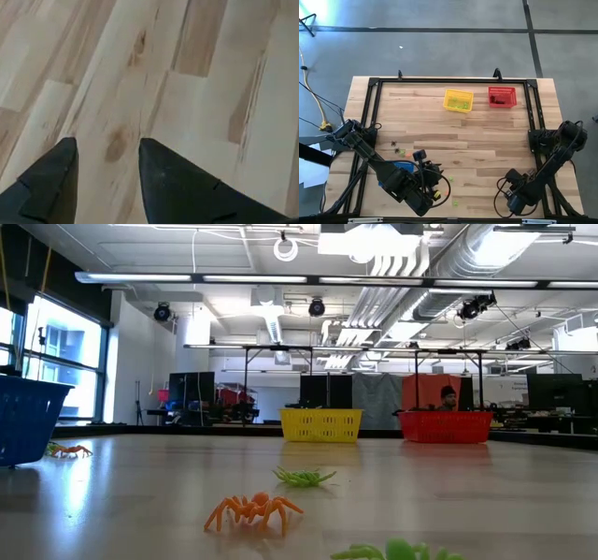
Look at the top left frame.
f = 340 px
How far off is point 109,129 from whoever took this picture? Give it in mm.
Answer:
354 millimetres
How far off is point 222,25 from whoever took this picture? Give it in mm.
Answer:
395 millimetres
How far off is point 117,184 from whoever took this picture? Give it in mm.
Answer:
329 millimetres
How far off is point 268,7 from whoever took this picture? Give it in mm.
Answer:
398 millimetres
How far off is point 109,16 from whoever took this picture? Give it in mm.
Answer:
419 millimetres
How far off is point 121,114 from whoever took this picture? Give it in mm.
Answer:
360 millimetres
